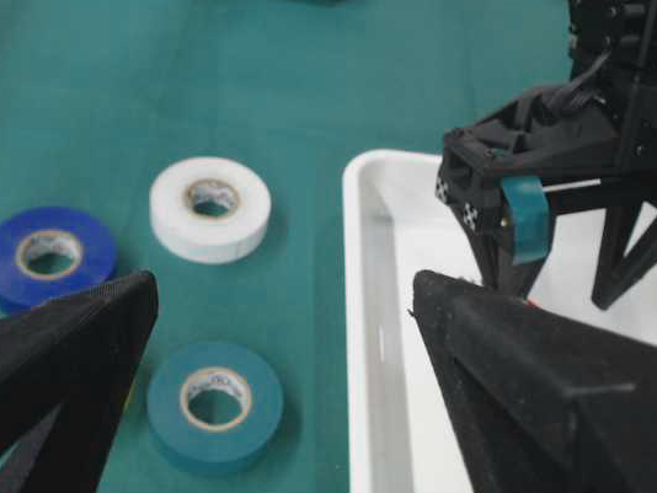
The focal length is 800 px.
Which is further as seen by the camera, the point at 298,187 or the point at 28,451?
the point at 298,187

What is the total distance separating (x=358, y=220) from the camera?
1.543ft

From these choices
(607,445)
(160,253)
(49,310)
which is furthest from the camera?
(160,253)

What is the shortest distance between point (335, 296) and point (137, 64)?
0.25m

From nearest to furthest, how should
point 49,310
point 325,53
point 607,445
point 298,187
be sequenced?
point 607,445, point 49,310, point 298,187, point 325,53

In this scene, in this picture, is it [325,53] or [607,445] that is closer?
[607,445]

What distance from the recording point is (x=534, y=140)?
359 millimetres

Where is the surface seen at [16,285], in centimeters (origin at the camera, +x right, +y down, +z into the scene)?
(-17.0, 2.1, 42.7)

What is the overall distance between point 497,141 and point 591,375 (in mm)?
286

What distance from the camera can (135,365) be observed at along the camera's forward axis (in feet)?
0.46

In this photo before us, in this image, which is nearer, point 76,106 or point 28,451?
point 28,451

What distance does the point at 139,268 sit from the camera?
0.47 metres

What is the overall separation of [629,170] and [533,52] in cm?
36.7

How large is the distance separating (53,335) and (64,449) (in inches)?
0.92

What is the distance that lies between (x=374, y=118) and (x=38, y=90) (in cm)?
24.2

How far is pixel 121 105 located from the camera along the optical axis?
22.01 inches

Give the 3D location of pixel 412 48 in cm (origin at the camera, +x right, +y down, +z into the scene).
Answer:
(7.0, -16.4, 66.3)

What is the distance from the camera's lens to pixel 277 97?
59.3 cm

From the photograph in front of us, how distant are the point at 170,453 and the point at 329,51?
14.62 inches

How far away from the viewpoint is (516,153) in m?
0.36

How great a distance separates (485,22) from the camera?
706 mm

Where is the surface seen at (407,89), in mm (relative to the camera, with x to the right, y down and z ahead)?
(62, -123, 626)

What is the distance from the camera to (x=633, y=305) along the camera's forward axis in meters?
0.52
